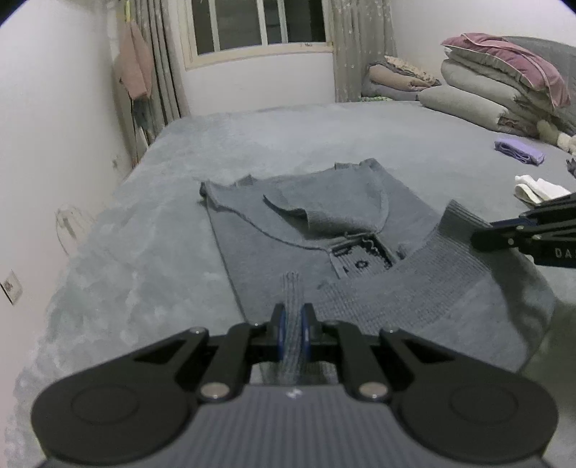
(1) From the camera's point of view, which is nearer: the pink garment near (134, 67) or the grey knitted sweater near (359, 231)?
Solution: grey knitted sweater
(2) Camera distance of the bed near (288, 143)? Use m. Round it. Number only.
Solution: 0.61
(3) From where this photo was taken, how far away is point (216, 234)? Use m. Round it. Number only.
Solution: 0.30
(4) Is point (460, 315) nearer to the point the photo was taken from than point (282, 423)? Yes or no?
Solution: No
